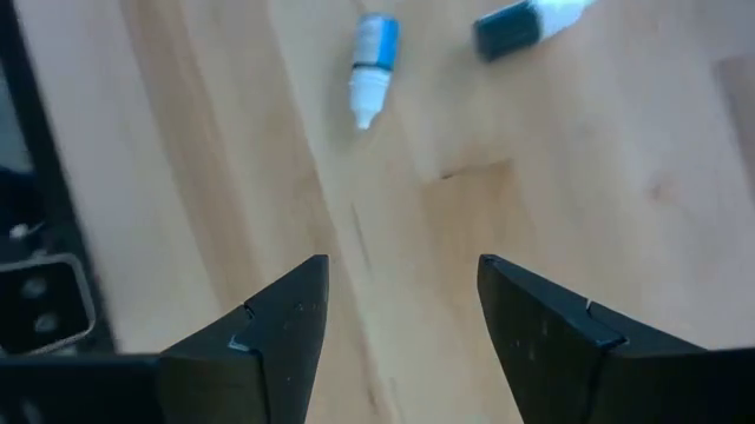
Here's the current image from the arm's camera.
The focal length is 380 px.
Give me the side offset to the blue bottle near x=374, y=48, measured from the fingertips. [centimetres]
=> 1.2 centimetres to the left.
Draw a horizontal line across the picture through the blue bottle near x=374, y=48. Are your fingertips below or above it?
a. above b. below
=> b. below
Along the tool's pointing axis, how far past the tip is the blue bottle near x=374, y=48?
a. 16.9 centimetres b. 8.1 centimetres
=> b. 8.1 centimetres
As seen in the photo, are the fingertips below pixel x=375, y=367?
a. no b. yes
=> a. no
